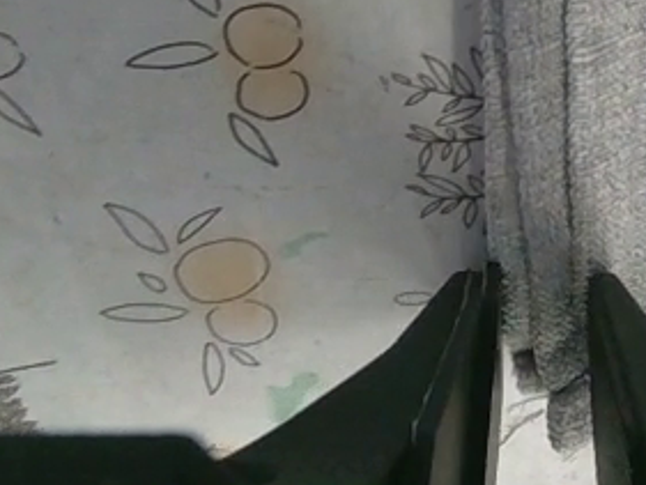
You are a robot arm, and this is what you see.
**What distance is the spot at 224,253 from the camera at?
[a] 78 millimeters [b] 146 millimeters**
b

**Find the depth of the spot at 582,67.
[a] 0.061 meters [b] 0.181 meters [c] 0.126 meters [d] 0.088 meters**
c

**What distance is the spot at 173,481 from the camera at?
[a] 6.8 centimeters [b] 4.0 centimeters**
b

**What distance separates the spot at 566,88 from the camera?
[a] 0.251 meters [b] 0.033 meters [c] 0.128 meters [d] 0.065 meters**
c

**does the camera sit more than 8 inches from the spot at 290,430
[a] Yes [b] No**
b

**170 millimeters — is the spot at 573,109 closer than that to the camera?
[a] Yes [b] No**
a

